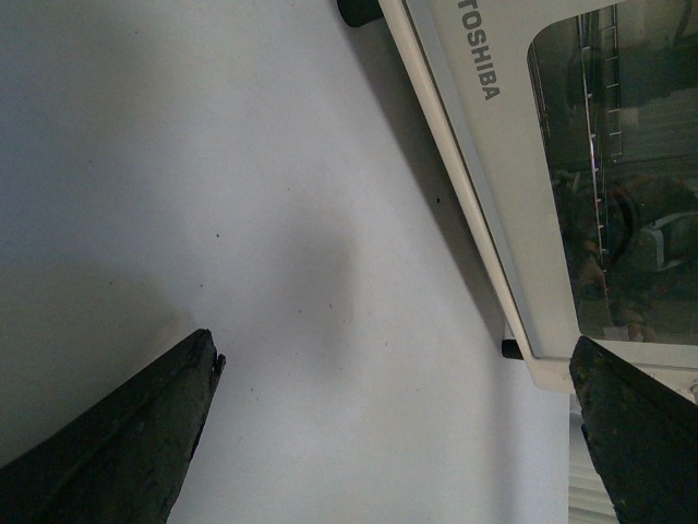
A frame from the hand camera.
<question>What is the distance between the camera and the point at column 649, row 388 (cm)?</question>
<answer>It's roughly 7.9 cm from the lens.</answer>
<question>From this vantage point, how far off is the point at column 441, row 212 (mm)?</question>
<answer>Approximately 278 mm.</answer>
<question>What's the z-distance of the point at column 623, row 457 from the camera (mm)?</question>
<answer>It's roughly 82 mm from the lens.</answer>
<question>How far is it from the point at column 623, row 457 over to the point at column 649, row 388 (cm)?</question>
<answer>~1.5 cm</answer>
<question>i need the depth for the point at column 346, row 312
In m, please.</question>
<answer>The depth is 0.173 m.</answer>
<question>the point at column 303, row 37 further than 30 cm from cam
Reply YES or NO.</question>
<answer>NO.</answer>
